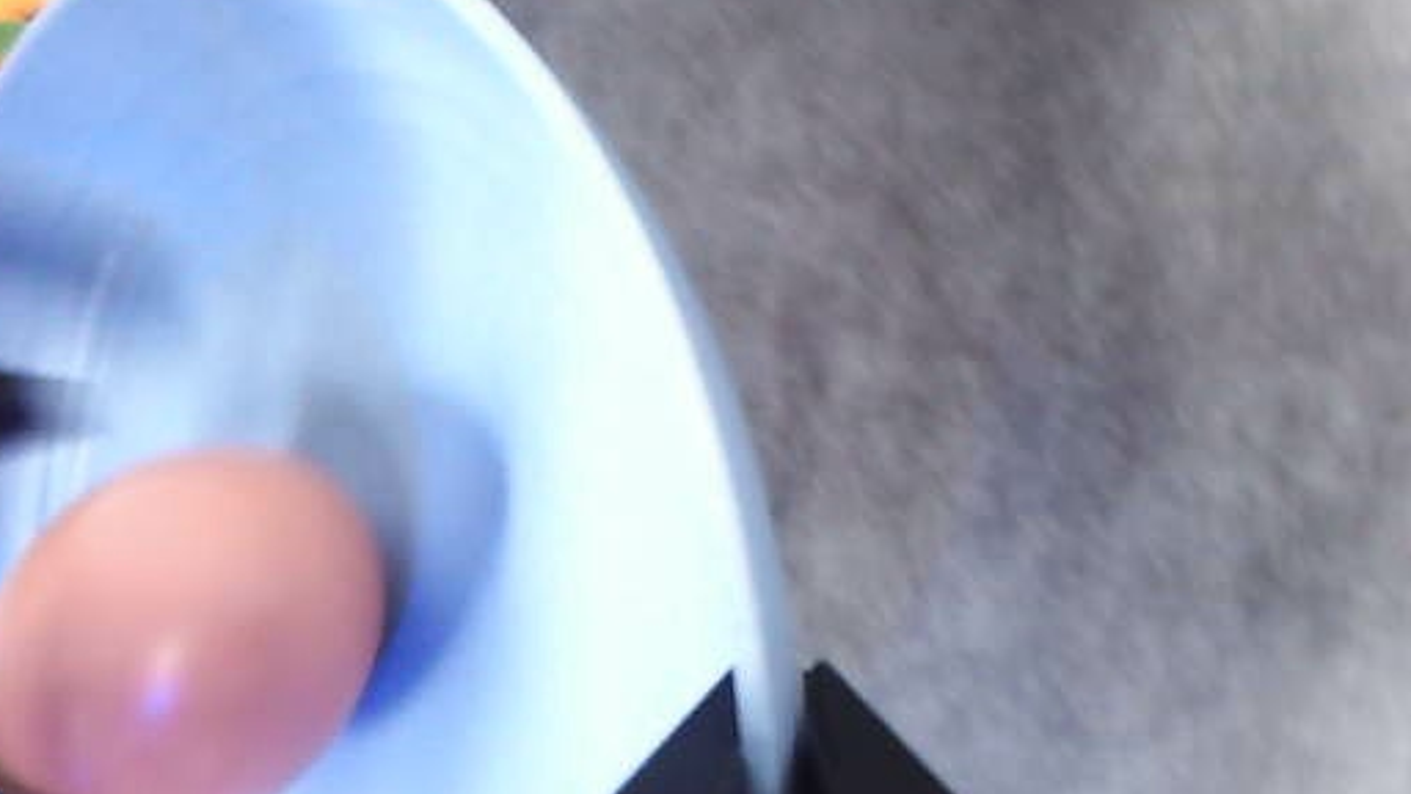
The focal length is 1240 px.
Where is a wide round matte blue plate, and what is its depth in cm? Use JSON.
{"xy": [276, 197], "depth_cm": 17.7}
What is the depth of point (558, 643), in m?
0.148
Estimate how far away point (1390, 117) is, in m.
0.157
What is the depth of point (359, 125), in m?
0.161
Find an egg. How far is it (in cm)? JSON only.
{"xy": [180, 640], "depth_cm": 15.1}
